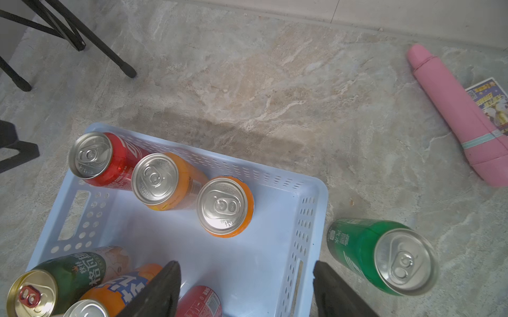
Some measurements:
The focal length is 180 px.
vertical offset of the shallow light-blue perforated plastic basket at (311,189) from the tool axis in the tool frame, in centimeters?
You'd move 3.8 cm down.
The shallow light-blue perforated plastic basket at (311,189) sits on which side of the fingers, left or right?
Should be right.
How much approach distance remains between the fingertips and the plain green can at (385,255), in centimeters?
I'd say 5.4 cm.
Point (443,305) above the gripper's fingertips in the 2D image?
No.
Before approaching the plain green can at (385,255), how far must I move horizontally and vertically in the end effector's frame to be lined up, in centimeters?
Move 13.0 cm right and 5.4 cm down.
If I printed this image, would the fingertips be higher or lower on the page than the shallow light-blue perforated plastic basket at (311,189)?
In the image, the fingertips appear lower than the shallow light-blue perforated plastic basket at (311,189).
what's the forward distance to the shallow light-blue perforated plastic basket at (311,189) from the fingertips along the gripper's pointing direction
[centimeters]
13.5 cm along the approach axis.
